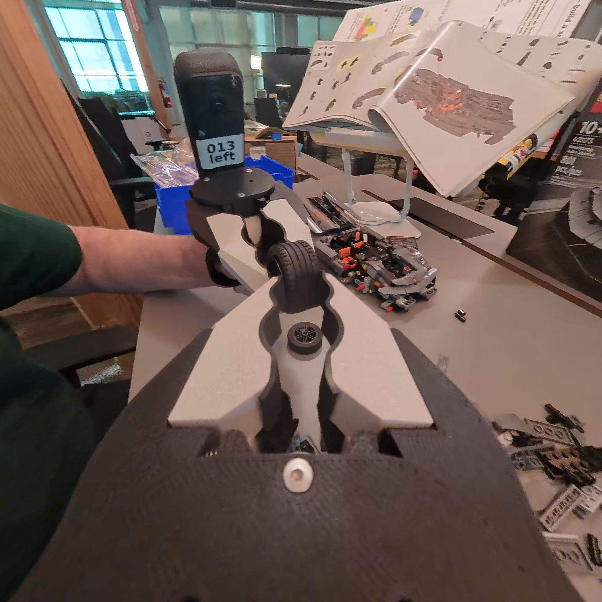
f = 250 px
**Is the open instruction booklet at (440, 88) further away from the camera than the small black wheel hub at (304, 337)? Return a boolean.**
true

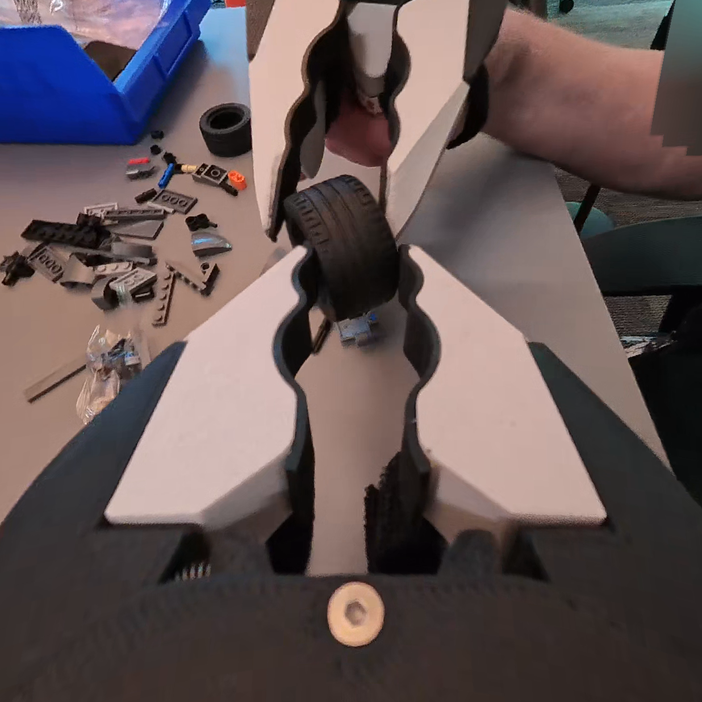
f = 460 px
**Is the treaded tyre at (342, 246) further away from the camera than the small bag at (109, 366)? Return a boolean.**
false

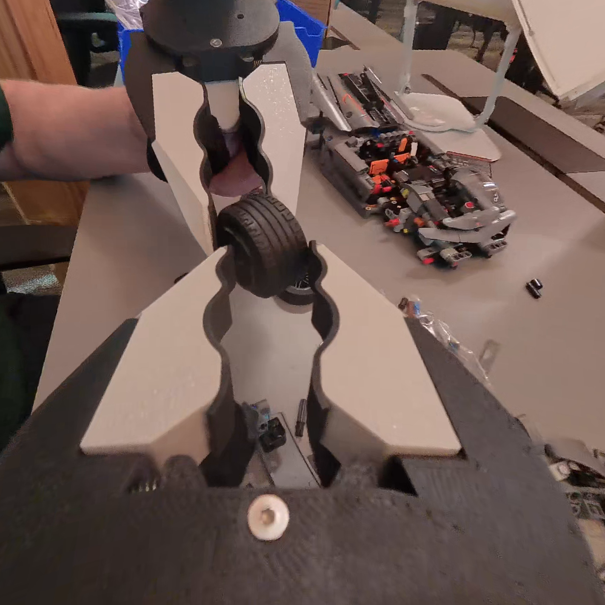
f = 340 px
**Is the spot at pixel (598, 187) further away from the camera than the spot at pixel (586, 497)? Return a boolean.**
true

